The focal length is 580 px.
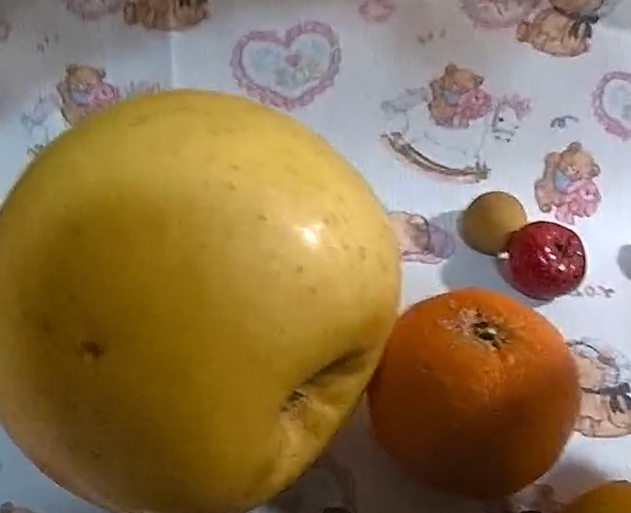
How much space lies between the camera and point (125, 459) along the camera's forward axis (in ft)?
0.273

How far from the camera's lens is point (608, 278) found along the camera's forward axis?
194 mm

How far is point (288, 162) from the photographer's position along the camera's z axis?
92mm

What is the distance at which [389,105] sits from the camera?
19.9 cm

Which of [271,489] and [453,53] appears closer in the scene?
[271,489]

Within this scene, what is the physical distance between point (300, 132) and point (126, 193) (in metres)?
0.033

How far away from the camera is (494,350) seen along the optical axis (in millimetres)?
115

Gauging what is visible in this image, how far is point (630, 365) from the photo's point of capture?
161 millimetres

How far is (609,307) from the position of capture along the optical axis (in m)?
0.182

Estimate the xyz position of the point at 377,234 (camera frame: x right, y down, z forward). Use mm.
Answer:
(11, -4, 100)

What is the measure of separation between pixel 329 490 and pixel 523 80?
0.154m

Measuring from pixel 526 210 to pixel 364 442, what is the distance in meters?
0.120

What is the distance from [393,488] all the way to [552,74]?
0.503 ft

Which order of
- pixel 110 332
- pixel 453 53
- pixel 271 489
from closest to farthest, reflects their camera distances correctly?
pixel 110 332, pixel 271 489, pixel 453 53

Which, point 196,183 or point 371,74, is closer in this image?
point 196,183

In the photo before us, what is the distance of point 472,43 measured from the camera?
0.607ft

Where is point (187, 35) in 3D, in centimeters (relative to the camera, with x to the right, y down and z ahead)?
(-4.5, -7.5, 18.1)

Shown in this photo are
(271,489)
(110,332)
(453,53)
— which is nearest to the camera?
(110,332)

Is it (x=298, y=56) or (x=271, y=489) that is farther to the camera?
(x=298, y=56)

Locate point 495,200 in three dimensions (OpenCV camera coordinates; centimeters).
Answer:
(6.2, -2.1, 19.5)

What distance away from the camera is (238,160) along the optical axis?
0.288ft

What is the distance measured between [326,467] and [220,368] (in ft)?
0.222

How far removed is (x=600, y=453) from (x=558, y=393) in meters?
0.042
